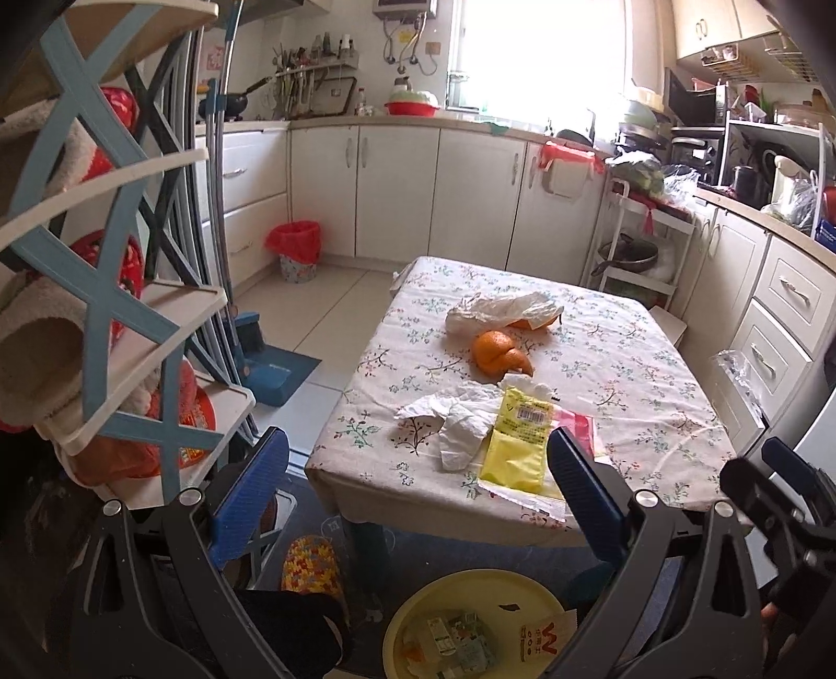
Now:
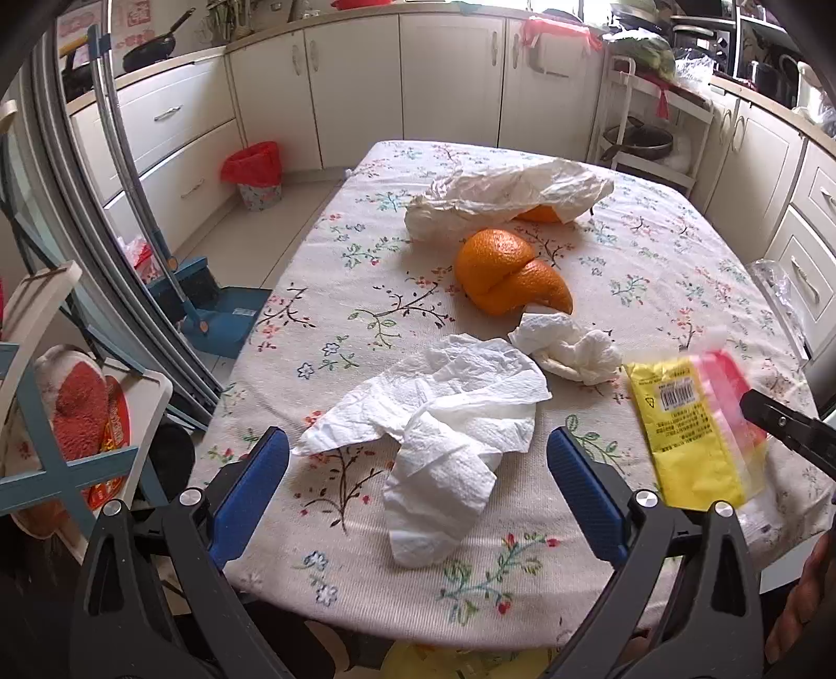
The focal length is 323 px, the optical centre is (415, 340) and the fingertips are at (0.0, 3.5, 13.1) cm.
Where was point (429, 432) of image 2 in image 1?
[460, 410]
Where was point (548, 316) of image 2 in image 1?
[518, 375]
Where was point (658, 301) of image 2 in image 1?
[593, 376]
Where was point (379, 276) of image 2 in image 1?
[430, 350]
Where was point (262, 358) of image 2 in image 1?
[368, 379]
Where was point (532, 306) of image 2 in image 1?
[510, 371]
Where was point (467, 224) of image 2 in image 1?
[480, 327]
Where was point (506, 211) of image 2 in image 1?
[503, 321]
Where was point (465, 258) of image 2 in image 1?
[478, 345]
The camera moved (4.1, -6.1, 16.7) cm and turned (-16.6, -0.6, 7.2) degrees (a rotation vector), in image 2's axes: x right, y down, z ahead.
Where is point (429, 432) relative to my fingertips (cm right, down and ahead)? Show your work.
Match in image 1: (460, 410)
Lens distortion: small
With the camera's turn undone = (460, 410) rotated by (16.6, 0.6, -7.2) degrees = (465, 309)
Parallax in y = 309 - 432 = -123 px
Pixels from centre = 309 - 340 = -31 px
Depth = (focal length × move down - pixels from centre × move ahead) / parallax = (323 × (-6.1) - (-31) × 16.7) / (-123) = (-1970.3 - (-517.7)) / (-123) = -1452.6 / (-123) = 11.8 cm
Right of the camera = (x - centre x) × depth / focal length = (429 - 415) × 11.8 / 323 = 0.5 cm
Down from the camera = (y - centre y) × depth / focal length = (432 - 340) × 11.8 / 323 = 3.4 cm
Offset = (right, down, depth) - fingertips = (0.5, 3.4, 11.8) - (0.0, 3.5, 13.1) = (0.5, -0.1, -1.3) cm
Between the fingers? yes
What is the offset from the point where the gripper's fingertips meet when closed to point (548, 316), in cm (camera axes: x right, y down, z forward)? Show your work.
Match in image 1: (518, 375)
Lens distortion: small
With the camera's turn undone = (518, 375) rotated by (16.6, 0.6, -7.2) degrees = (521, 267)
Parallax in y = 267 - 316 = -49 px
Pixels from centre = 267 - 340 = -73 px
Depth = (focal length × move down - pixels from centre × move ahead) / parallax = (323 × (-6.1) - (-73) × 16.7) / (-49) = (-1970.3 - (-1219.1)) / (-49) = -751.2 / (-49) = 15.3 cm
Right of the camera ≈ 6.7 cm
Down from the camera ≈ -1.2 cm
Offset = (right, down, depth) - fingertips = (6.7, -1.2, 15.3) - (0.0, 3.5, 13.1) = (6.7, -4.7, 2.2) cm
Between the fingers? no
